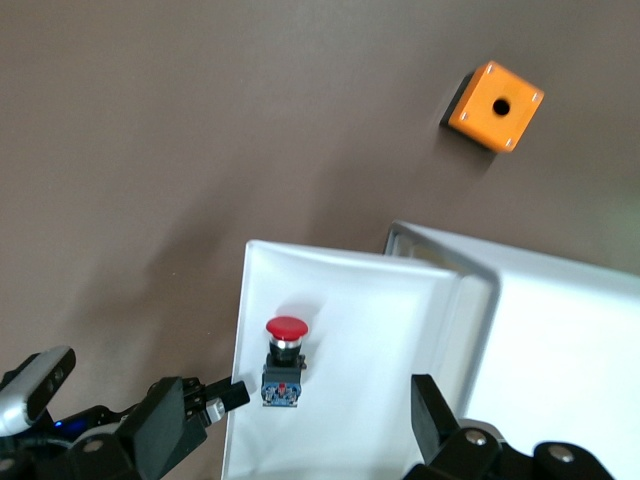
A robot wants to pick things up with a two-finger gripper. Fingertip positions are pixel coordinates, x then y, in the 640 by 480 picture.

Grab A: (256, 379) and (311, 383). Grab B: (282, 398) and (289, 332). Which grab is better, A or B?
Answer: A

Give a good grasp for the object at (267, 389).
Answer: [[247, 347], [326, 372]]

